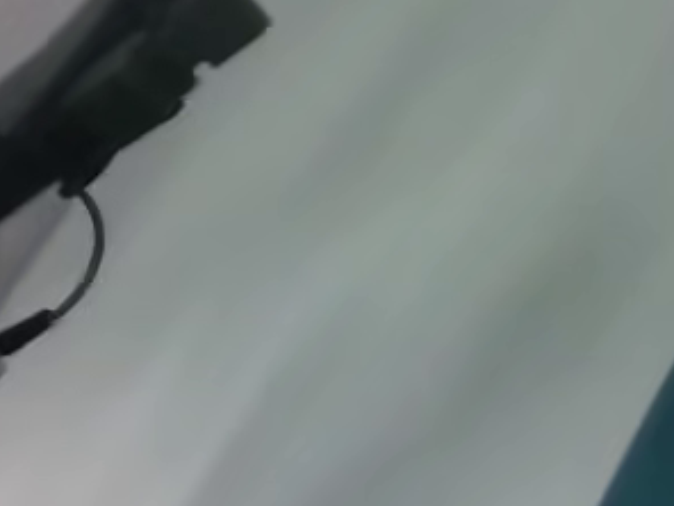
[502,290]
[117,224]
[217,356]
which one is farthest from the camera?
[117,224]

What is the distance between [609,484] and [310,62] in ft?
1.224

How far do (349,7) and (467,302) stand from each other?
0.247 m

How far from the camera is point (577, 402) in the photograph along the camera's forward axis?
44.5 centimetres

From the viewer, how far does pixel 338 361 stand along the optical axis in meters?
0.556

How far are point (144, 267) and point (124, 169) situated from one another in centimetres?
9.8

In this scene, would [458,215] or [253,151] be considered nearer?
[458,215]

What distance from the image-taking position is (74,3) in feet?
2.765

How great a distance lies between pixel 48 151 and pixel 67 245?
41.8 centimetres

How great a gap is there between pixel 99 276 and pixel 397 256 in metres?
0.240

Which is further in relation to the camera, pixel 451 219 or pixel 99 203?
pixel 99 203

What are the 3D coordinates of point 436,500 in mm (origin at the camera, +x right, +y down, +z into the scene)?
(34, 85, 473)

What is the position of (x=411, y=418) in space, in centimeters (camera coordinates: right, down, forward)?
(2.7, 6.1, 50.5)

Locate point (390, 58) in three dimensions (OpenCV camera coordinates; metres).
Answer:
(0.025, -0.093, 0.654)

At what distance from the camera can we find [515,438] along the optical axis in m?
0.459

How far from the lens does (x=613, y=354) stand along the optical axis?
1.454 feet

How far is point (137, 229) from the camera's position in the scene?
0.746 meters

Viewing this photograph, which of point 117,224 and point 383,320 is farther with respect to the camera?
point 117,224

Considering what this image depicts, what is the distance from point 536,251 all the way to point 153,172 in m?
0.322

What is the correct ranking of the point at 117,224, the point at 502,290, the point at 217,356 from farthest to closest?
1. the point at 117,224
2. the point at 217,356
3. the point at 502,290

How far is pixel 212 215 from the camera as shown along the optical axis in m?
0.697

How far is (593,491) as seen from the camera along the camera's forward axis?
16.44 inches

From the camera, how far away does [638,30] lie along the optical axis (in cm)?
52.8
